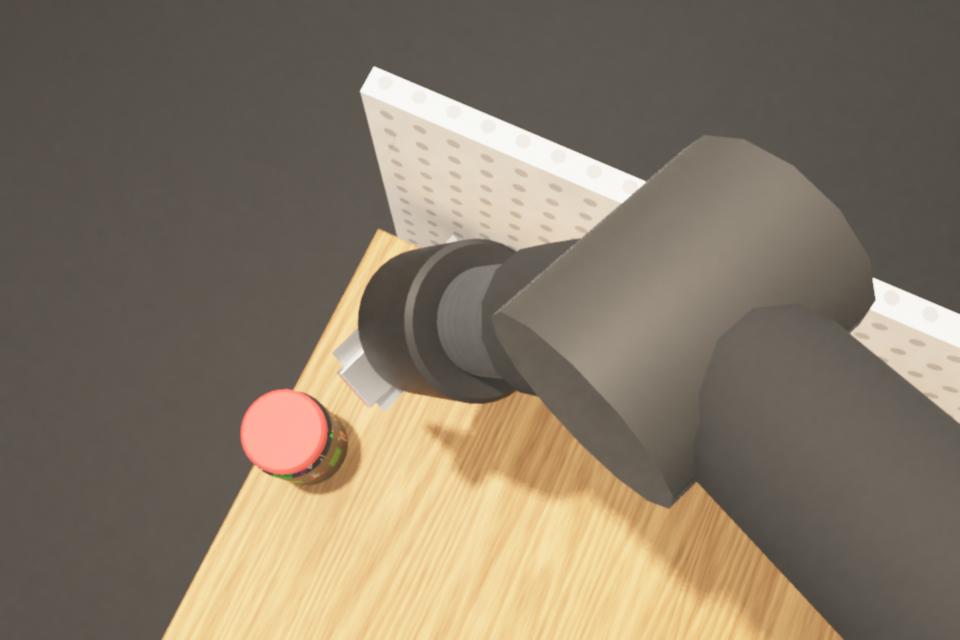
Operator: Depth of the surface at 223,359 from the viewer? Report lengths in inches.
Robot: The camera is 52.9 inches from the surface at 223,359.
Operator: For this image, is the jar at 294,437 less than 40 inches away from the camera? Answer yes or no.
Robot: yes
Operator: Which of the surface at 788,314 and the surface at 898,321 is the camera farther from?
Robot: The surface at 898,321.
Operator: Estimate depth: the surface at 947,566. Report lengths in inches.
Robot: The surface at 947,566 sits about 7.0 inches away.
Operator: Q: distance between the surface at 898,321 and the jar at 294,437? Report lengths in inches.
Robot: Around 15.4 inches, point to point.
